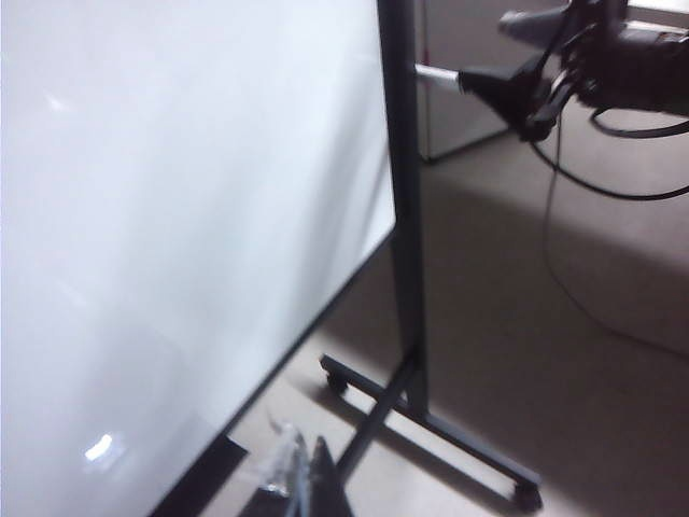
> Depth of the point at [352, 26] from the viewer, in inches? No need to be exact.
The camera is 16in from the point at [352, 26].
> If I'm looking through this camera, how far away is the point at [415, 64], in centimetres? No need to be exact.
Approximately 48cm.
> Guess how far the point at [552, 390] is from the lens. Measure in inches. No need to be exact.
Its depth is about 45in.
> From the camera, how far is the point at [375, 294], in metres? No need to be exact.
1.41m or so.
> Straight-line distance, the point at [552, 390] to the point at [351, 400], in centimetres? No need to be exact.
Around 47cm.
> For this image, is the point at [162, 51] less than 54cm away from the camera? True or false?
True
